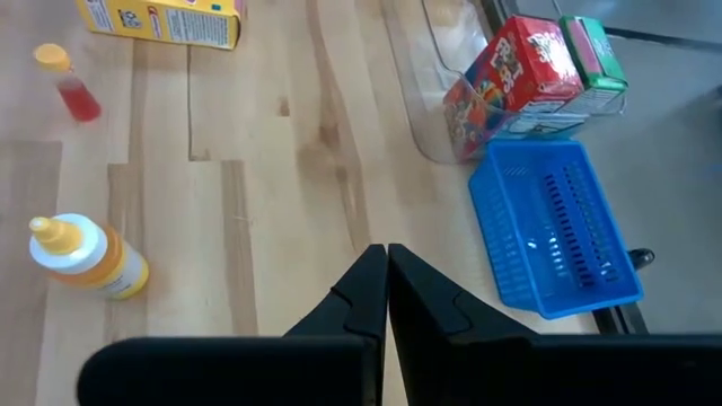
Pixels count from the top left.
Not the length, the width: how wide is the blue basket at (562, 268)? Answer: 0.116 metres
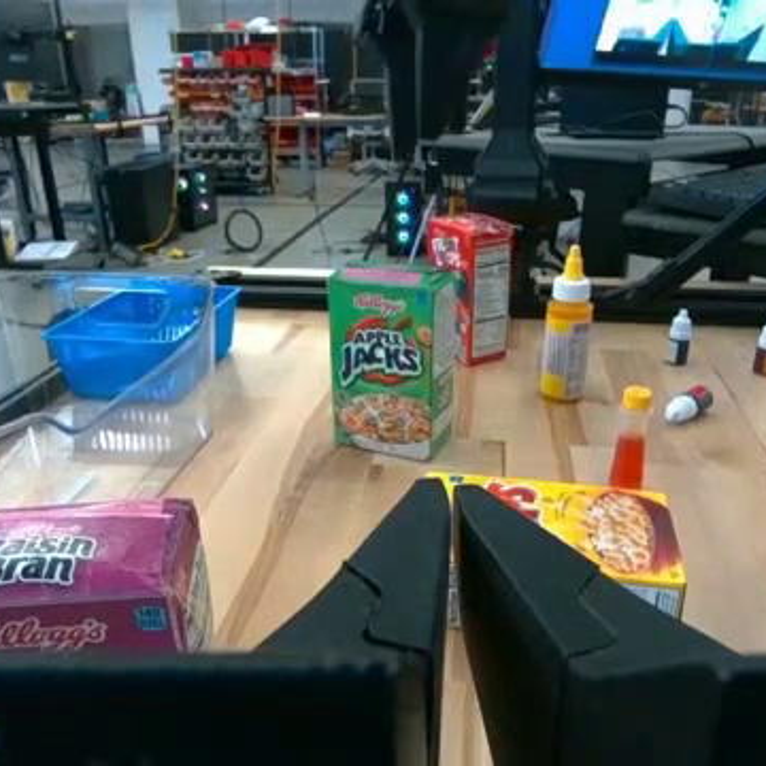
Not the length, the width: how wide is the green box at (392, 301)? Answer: 0.085 metres
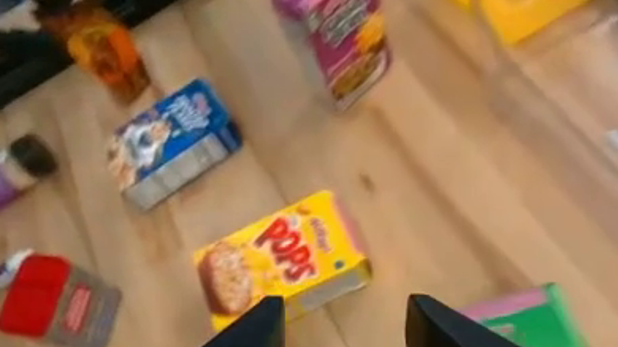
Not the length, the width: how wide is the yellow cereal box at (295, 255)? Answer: 0.081 metres
